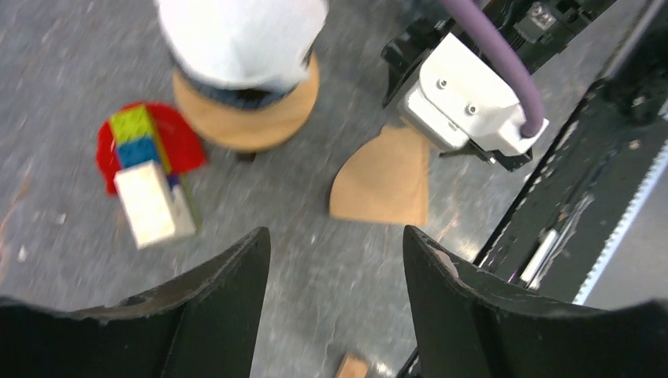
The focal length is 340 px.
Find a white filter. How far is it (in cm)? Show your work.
Pixel: (239, 41)
Edges: (169, 45), (310, 45)
Apparent size = 310 - 169 = 141 px
True size ≈ 8.2 cm
Depth = focal length * true size / apparent size = 340 * 8.2 / 141 = 19.8 cm
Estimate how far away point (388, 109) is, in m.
0.40
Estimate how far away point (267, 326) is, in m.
0.35
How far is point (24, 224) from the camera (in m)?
0.34
